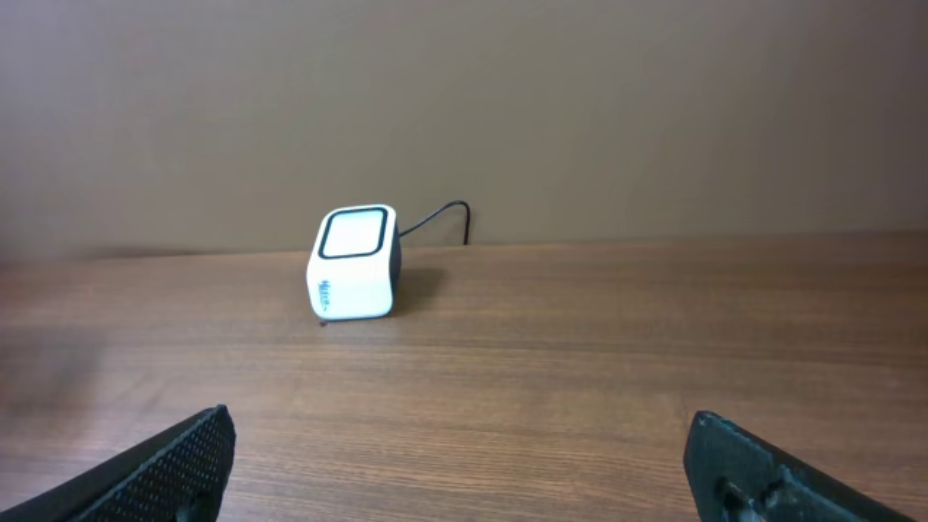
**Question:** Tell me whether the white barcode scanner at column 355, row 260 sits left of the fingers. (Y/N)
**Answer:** Y

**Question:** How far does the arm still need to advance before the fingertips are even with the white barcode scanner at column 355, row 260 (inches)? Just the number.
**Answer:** 14.7

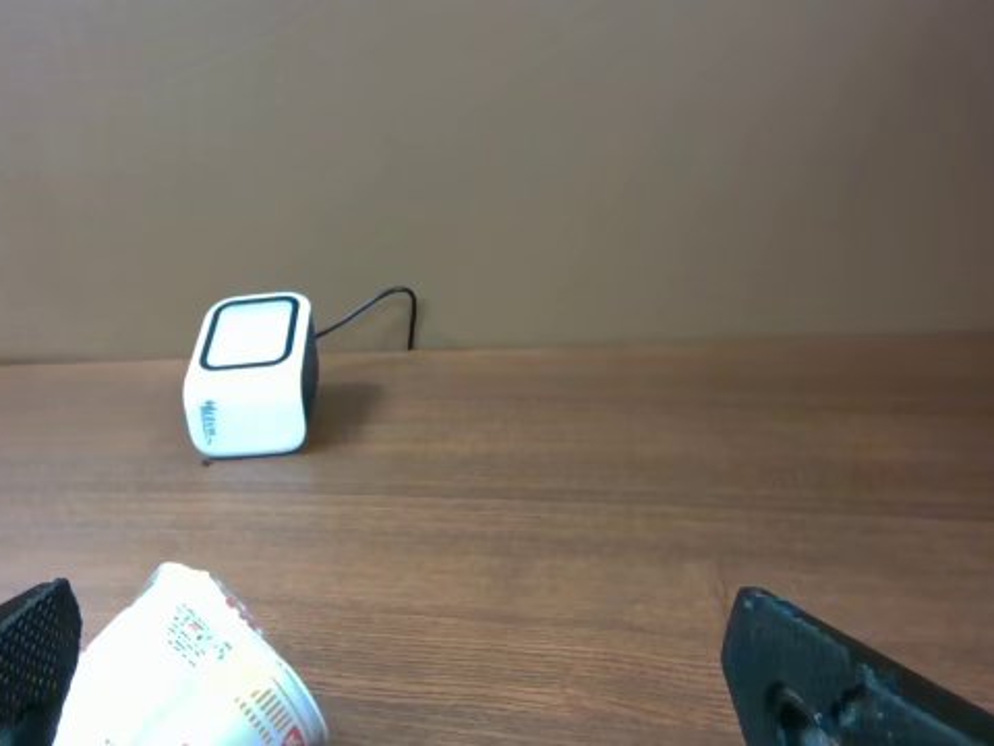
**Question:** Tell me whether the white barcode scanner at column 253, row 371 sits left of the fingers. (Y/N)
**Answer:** Y

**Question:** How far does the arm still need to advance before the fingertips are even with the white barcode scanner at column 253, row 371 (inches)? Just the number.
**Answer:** 14.7

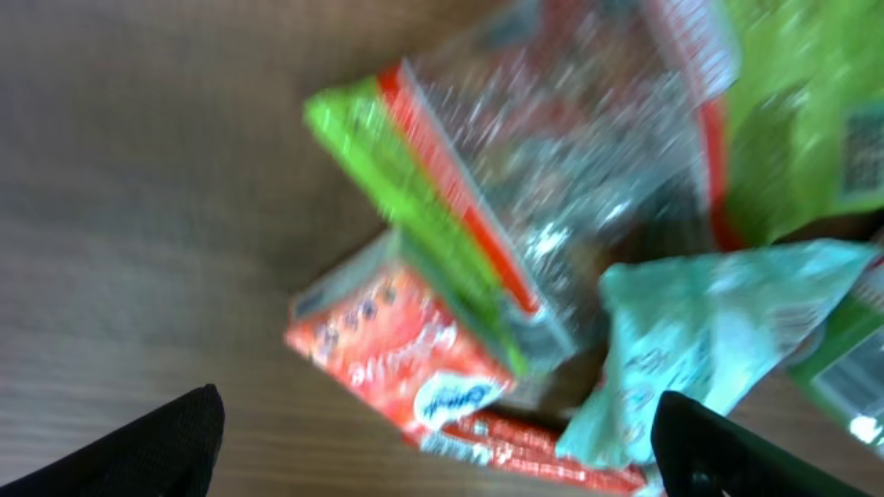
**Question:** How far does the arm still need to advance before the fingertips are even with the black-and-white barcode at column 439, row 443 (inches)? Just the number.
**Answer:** 3.2

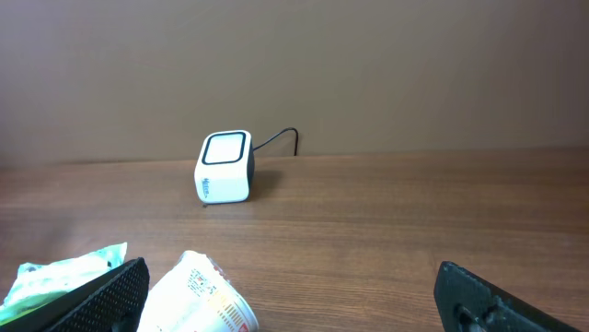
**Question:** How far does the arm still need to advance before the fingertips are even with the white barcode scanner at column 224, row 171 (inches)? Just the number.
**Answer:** 14.3

